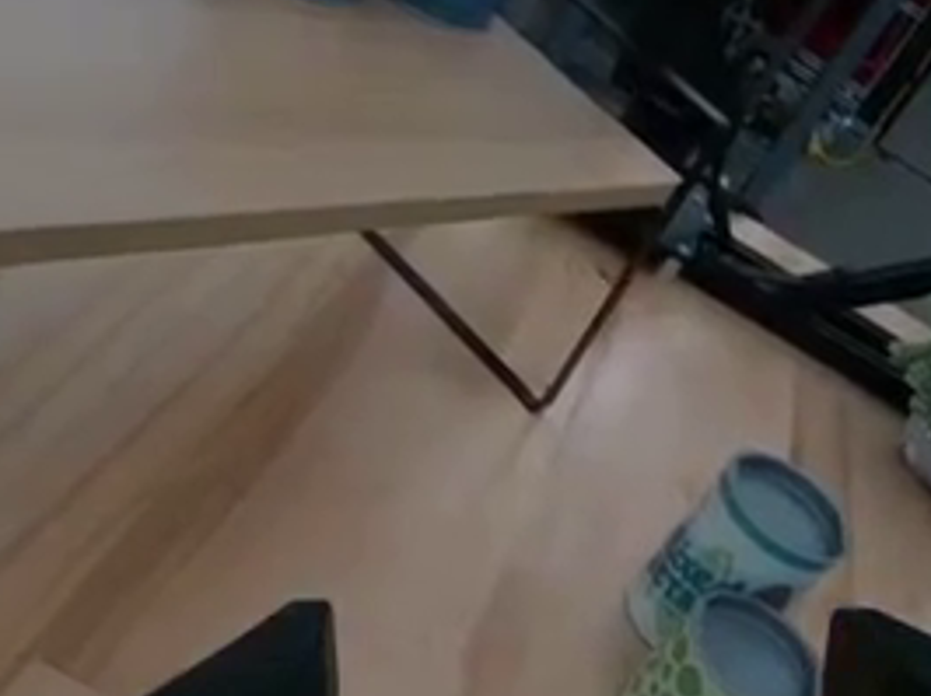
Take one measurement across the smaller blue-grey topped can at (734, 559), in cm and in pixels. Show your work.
Actual size ≈ 10.2 cm
Endpoints: (651, 642), (815, 479)
Size in pixels = √((815 − 651)² + (642 − 479)²) = 231 px
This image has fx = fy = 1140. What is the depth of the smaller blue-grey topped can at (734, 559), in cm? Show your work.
Distance from the camera = focal length × actual size / size in pixels = 1140 × 10.2 / 231 = 50.3 cm
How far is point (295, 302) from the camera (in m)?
0.574
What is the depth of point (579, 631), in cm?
49.8
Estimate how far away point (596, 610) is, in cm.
51.3
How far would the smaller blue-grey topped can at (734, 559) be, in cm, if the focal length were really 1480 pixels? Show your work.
Distance from the camera = focal length × actual size / size in pixels = 1480 × 10.2 / 231 = 65.4 cm
